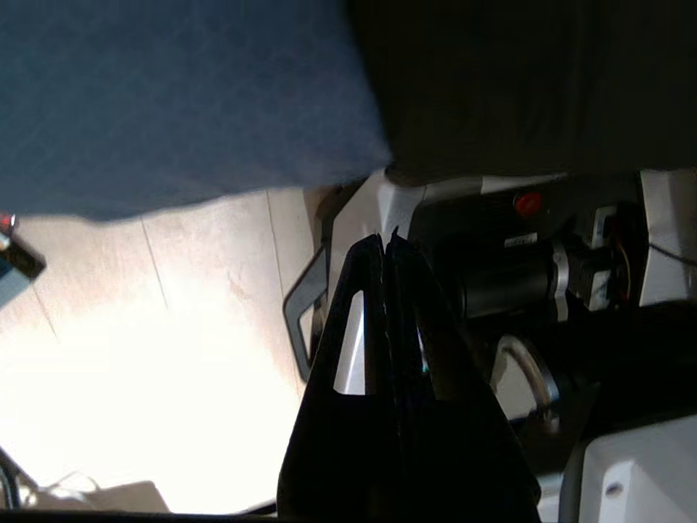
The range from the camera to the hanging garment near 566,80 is 158 mm.
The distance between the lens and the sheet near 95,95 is 140 mm.
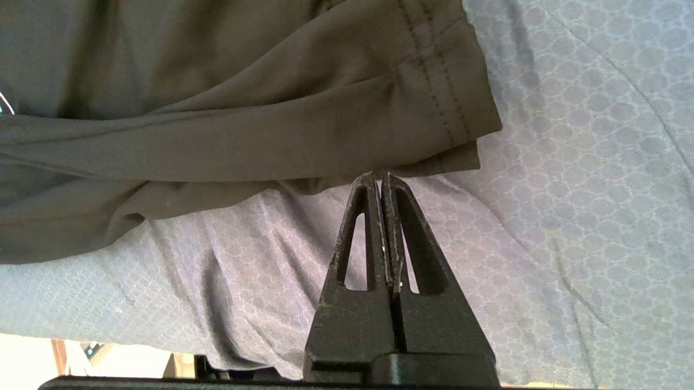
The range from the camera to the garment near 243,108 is 151 mm.
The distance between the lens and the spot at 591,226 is 136 mm.
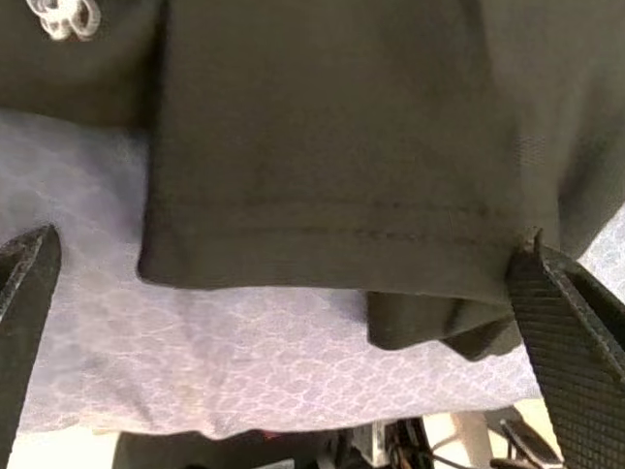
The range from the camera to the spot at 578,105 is 167 mm.
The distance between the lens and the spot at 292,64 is 132 mm.
